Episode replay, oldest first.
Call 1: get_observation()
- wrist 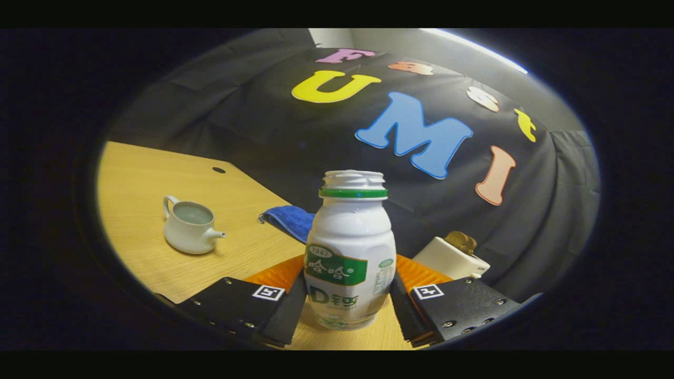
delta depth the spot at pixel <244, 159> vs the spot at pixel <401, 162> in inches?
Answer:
About 4.0 inches.
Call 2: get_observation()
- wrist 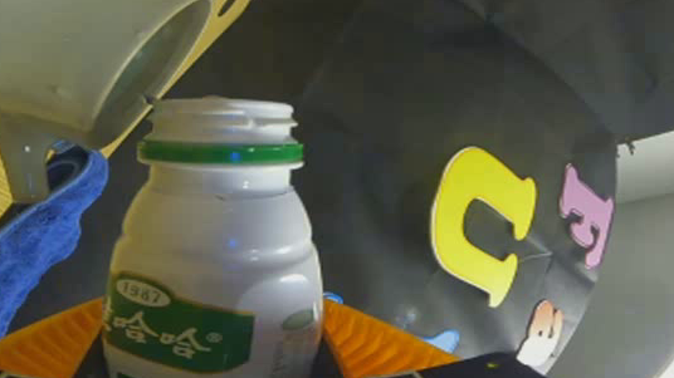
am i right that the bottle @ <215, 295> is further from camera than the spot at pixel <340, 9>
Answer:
No.
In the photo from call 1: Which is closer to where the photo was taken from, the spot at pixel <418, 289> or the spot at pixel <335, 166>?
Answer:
The spot at pixel <418, 289>.
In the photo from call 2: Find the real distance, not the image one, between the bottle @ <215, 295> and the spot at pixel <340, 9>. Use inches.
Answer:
About 27.0 inches.
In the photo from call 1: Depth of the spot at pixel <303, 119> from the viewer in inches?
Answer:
About 20.2 inches.
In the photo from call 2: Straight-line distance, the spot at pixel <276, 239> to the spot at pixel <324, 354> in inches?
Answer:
About 2.1 inches.
